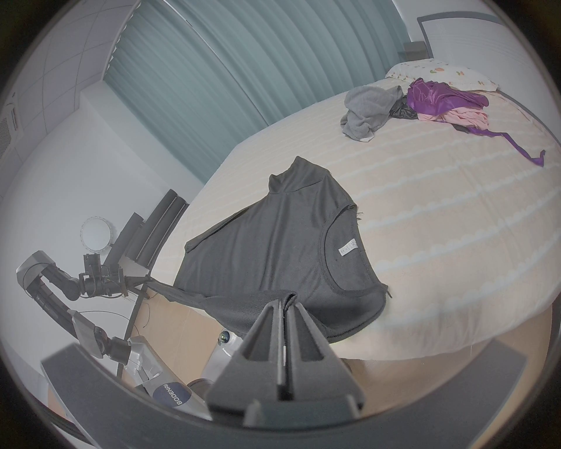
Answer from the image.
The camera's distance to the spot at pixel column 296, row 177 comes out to 43.5 cm.
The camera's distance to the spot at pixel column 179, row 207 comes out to 210.8 cm.
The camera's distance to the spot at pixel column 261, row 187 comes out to 52.2 cm.
